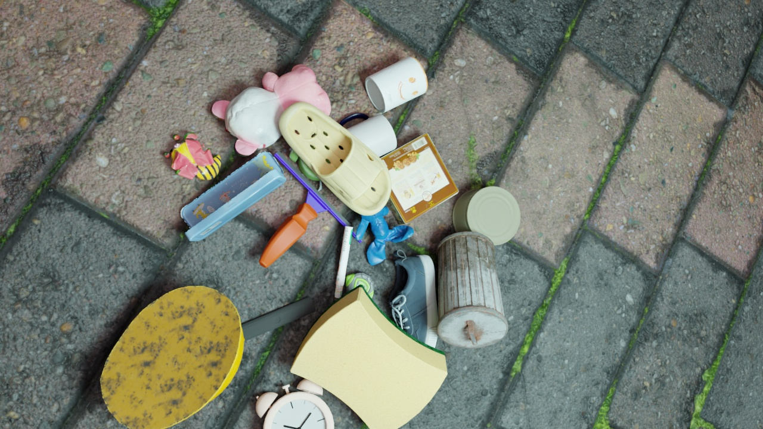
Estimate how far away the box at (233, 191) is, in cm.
101.1
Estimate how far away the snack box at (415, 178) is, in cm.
115.0
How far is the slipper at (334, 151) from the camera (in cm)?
101.5
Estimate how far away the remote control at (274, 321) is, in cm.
106.7
